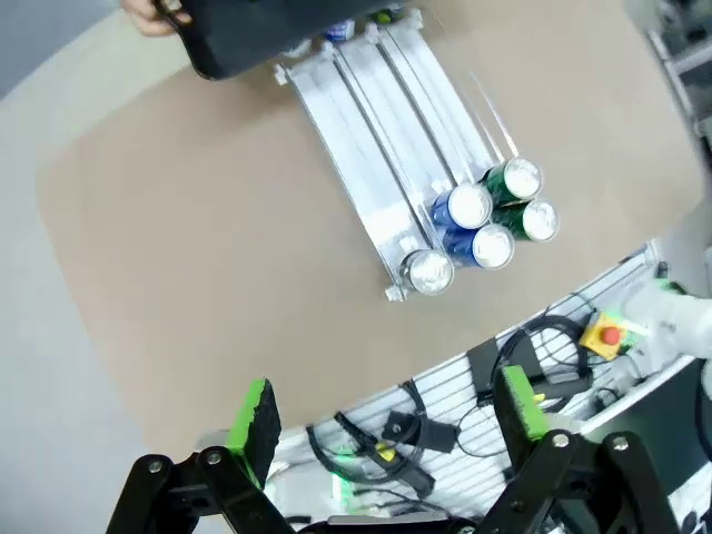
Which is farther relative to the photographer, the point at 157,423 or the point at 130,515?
the point at 157,423

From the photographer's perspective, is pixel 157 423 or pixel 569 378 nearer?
pixel 157 423

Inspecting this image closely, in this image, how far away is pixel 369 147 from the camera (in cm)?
56.1

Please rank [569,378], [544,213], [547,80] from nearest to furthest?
1. [544,213]
2. [547,80]
3. [569,378]

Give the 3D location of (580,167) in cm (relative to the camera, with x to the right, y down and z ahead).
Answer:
(37.3, -17.4, 58.2)

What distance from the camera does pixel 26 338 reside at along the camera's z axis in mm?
1340

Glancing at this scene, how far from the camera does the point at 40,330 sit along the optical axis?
1340 mm

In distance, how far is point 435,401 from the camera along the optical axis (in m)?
0.761

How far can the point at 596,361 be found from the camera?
0.744 metres

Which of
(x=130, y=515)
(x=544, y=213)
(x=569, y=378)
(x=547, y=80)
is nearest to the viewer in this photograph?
(x=130, y=515)

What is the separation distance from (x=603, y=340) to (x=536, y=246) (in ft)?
0.905

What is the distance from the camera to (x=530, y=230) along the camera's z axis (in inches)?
17.38

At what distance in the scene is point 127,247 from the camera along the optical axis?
0.563 meters

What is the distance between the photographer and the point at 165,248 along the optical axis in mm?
566

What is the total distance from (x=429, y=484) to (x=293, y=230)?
57.2 centimetres

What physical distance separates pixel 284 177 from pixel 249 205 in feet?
0.211

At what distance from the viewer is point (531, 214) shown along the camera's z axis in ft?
1.443

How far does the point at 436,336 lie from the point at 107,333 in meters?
0.533

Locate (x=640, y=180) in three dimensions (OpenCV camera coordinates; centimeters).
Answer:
(51.6, -16.6, 58.9)

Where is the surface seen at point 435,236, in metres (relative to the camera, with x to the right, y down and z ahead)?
(0.115, -0.051, 0.570)

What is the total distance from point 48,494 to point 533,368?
2.285 m

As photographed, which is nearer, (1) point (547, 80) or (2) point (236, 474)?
(2) point (236, 474)

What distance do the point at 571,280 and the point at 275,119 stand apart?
20.85 inches
